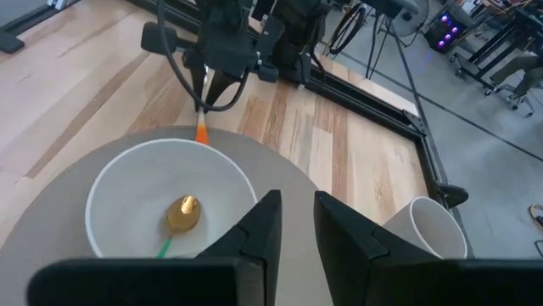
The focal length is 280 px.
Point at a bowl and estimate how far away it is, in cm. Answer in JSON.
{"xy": [166, 169], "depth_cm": 29.5}
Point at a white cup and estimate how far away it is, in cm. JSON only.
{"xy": [421, 216], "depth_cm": 35.5}
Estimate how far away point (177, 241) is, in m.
0.288
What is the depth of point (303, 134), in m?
0.488
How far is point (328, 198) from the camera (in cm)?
9.7
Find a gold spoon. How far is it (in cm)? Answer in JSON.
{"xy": [183, 211], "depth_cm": 30.0}
